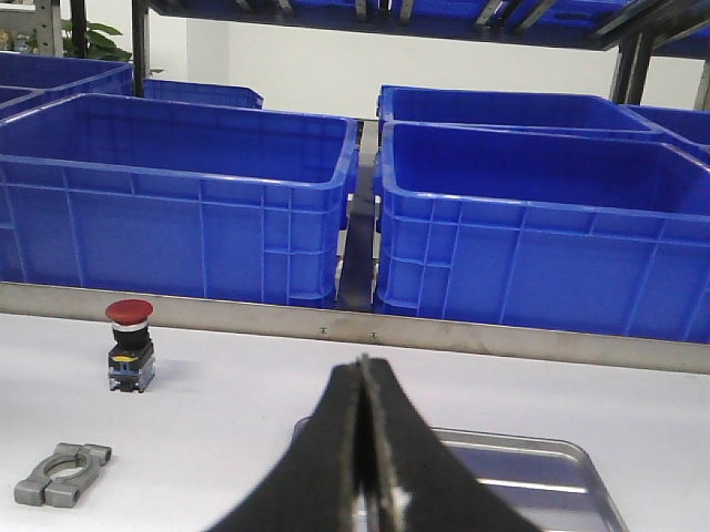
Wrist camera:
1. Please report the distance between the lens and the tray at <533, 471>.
42.3 cm
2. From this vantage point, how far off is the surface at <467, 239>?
56.0 cm
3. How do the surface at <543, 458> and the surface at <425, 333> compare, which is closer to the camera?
The surface at <543, 458>
